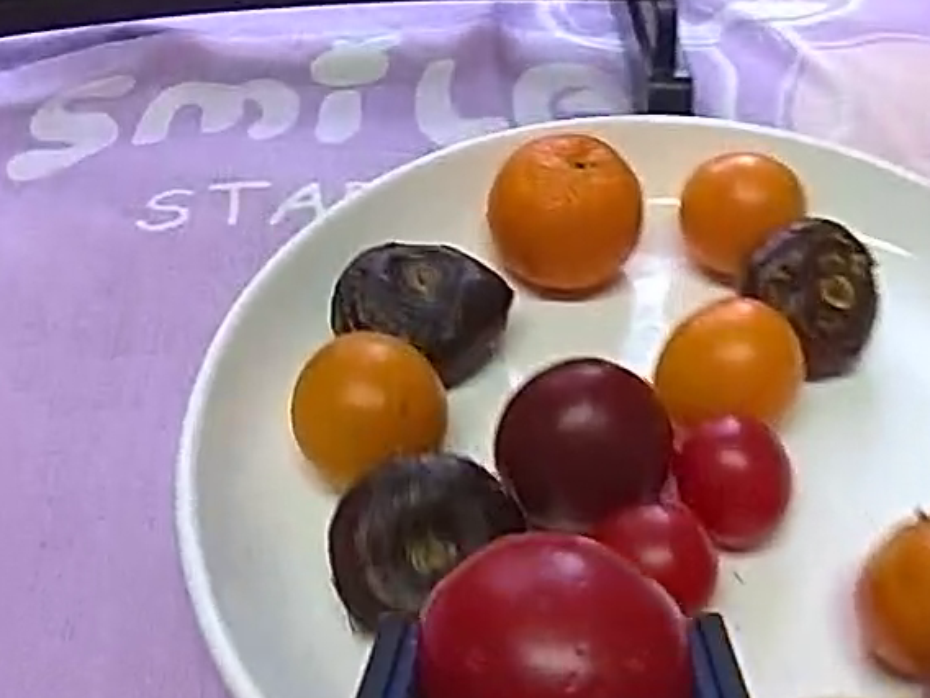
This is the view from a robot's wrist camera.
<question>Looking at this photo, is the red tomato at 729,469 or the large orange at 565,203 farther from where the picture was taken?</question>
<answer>The large orange</answer>
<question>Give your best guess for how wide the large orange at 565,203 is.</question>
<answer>4.4 cm</answer>
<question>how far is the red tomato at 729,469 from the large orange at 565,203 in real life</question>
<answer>9.4 cm</answer>
